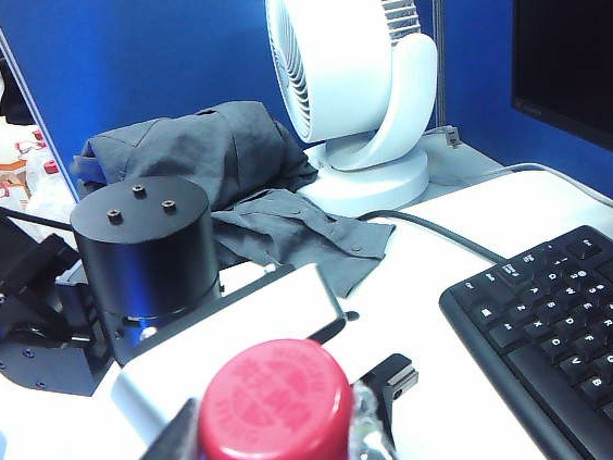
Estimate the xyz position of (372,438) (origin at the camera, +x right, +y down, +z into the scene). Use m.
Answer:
(0.011, 0.036, 0.086)

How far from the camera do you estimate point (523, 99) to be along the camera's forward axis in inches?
15.19

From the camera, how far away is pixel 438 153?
0.707 m

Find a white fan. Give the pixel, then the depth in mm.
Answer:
(348,77), 501 mm

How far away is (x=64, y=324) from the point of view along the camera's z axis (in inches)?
10.67

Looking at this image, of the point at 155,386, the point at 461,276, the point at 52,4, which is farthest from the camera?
the point at 52,4

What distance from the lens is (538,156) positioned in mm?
590

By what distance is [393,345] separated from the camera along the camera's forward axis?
379 millimetres

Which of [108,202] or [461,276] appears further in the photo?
[461,276]

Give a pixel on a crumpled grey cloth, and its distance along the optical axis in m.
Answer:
(219, 164), 0.518 m

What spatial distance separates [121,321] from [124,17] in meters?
0.456

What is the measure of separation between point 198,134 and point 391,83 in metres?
0.208

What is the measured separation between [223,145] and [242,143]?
23 millimetres

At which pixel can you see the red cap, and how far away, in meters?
(277, 402), 0.092 meters

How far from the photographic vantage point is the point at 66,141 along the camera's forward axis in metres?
0.624

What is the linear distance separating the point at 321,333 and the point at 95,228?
0.124 m

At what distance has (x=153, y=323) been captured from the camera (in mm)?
243

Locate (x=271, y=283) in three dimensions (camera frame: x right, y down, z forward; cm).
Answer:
(-1.2, 1.8, 16.8)

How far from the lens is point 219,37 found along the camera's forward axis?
62.2 cm

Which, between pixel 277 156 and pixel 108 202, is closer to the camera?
pixel 108 202
